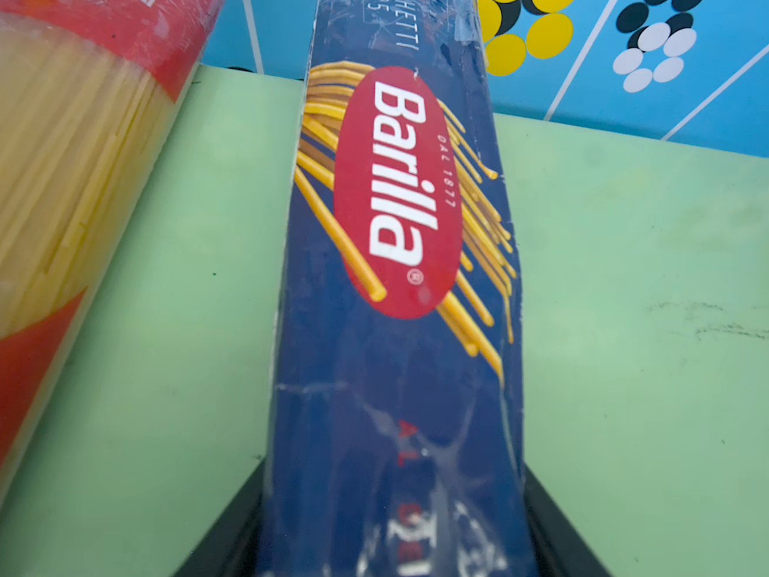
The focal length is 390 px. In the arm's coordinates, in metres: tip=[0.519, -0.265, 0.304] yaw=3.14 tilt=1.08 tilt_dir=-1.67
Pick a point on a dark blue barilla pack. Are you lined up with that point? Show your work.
Dark blue barilla pack: at (393, 531)
Spot straight below the gripper: (386, 469)
Offset right in the image ~ -0.005 m
Offset up in the image ~ -0.012 m
Image right, in the arm's axes = (cos(yaw), sin(yaw)) = (cos(3.14), sin(3.14)) = (-1.000, 0.002)
Image up, in the arm's axes = (-sin(yaw), cos(yaw)) = (-0.002, -1.000)
Move = offset right * image right + offset up * image up = -0.005 * (-1.000, 0.002) + (-0.012) * (-0.002, -1.000) = (0.005, 0.012) m
Goal = tip + move = (0.519, -0.265) + (0.005, 0.012) = (0.524, -0.253) m
Distance to move = sqrt(0.005**2 + 0.012**2) = 0.013 m
Lined up (within 0.02 m)? 0.013 < 0.02, so yes
